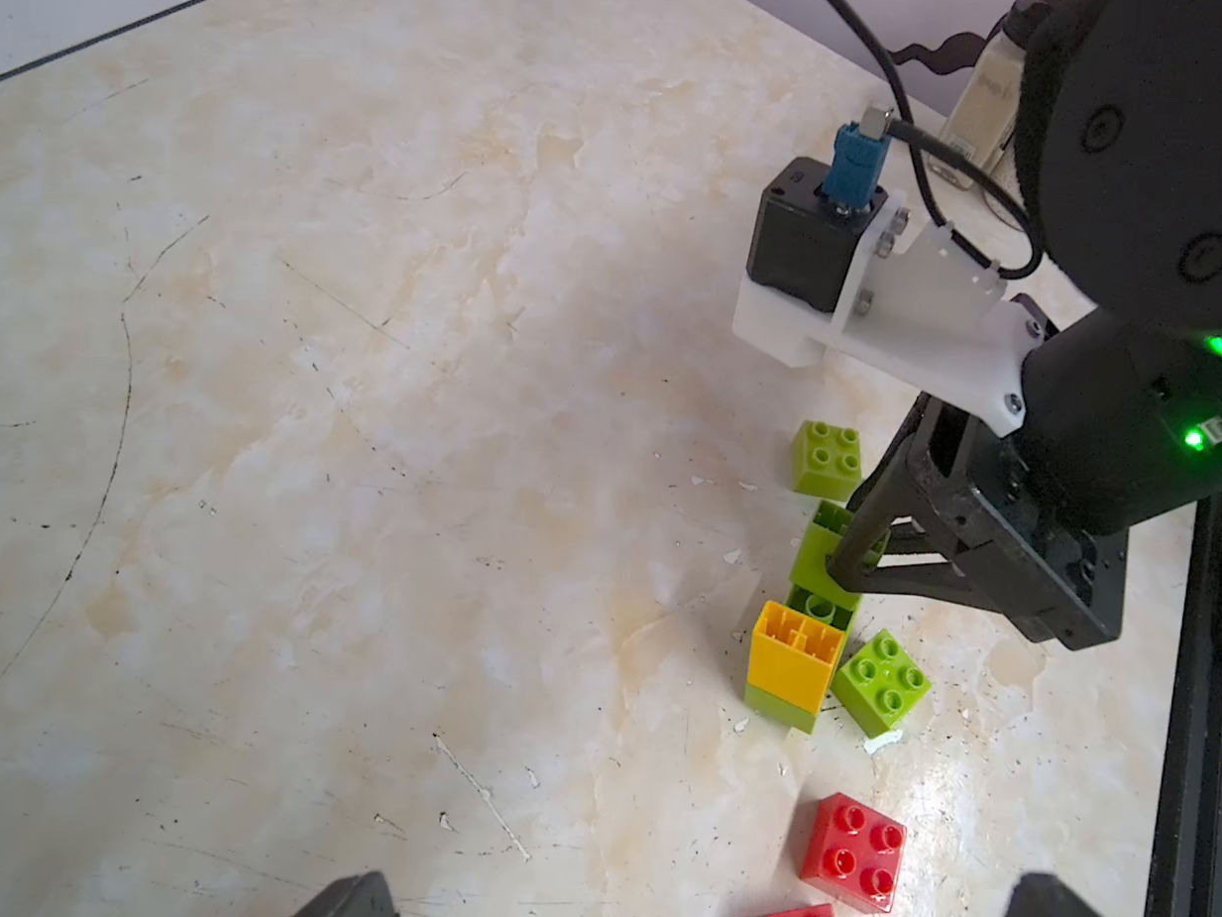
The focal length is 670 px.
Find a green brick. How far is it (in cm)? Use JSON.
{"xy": [880, 685], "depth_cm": 29.4}
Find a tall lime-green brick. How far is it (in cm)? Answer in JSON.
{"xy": [828, 458], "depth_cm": 34.3}
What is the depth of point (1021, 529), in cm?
17.9
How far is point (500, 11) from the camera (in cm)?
49.7
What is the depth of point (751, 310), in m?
0.207
